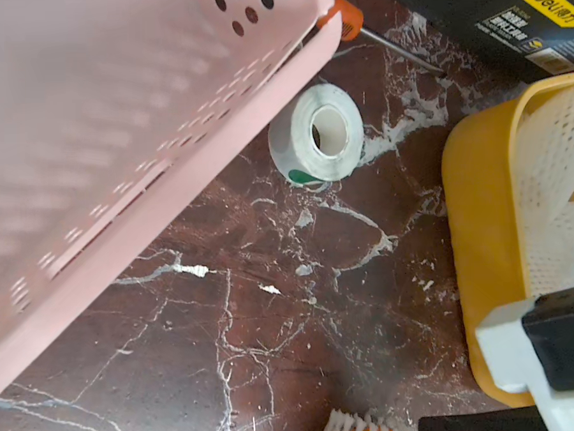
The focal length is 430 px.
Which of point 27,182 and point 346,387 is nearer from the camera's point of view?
point 27,182

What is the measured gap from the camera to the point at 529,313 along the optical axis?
0.600 ft

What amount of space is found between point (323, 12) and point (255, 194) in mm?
108

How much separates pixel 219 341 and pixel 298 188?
0.10 metres

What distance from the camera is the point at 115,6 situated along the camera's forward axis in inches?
8.71

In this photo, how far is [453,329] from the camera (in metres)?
0.36

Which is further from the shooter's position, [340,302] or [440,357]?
[440,357]

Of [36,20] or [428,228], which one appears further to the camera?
[428,228]

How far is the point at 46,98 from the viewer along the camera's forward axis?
20.2 cm

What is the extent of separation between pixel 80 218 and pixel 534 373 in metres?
0.21

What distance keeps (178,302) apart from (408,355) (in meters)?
0.19

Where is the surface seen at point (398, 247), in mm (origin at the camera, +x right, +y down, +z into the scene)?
(82, 23, 330)

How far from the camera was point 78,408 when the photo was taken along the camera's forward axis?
0.21m

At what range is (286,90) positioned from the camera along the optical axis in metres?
0.18

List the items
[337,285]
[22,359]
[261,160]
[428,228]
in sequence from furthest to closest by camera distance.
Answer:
[428,228] → [337,285] → [261,160] → [22,359]

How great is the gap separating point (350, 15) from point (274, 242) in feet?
0.47

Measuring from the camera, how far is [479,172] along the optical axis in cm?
31.3

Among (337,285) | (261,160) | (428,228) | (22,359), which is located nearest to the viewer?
(22,359)

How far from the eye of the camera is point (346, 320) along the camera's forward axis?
30.3 centimetres

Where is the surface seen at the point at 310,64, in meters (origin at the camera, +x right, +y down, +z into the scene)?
(0.009, -0.060, 0.188)

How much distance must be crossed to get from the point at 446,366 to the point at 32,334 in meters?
0.32

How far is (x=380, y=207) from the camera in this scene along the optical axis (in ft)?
1.05

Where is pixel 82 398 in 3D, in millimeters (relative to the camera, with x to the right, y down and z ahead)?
(-106, 89, 209)
